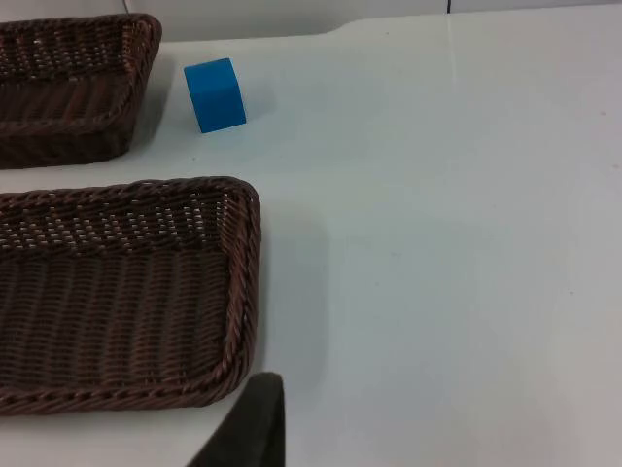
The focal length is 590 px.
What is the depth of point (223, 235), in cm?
49.0
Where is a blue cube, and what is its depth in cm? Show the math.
Pixel: (212, 82)
Endpoints: (207, 62), (223, 127)
Apparent span = √((223 - 207)² + (127 - 62)²) = 67 px
Physical span ≈ 6.7 cm
Distance = focal length · physical span / apparent span = 590 · 6.7 / 67 = 59.0 cm
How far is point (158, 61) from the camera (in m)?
0.717
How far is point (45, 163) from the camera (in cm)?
60.4
